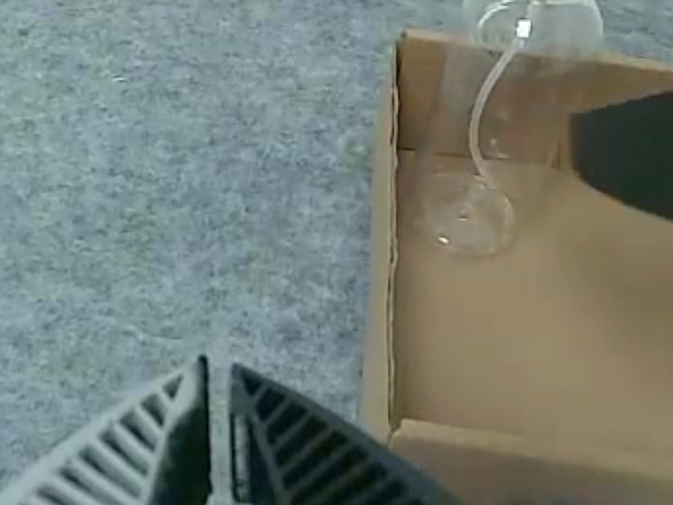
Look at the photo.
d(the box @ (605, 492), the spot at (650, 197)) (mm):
91
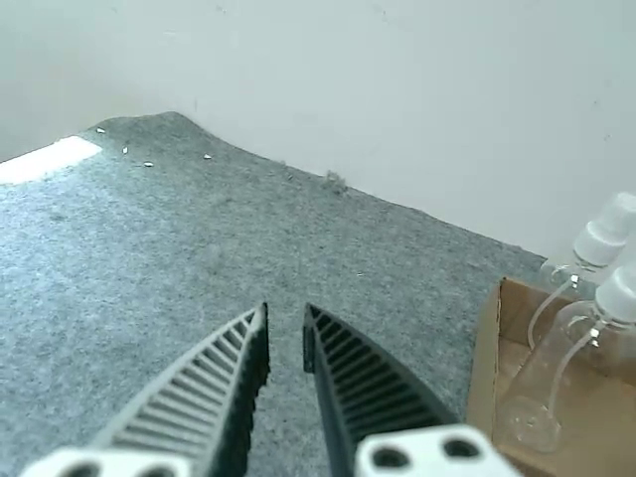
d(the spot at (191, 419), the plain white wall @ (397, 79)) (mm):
423
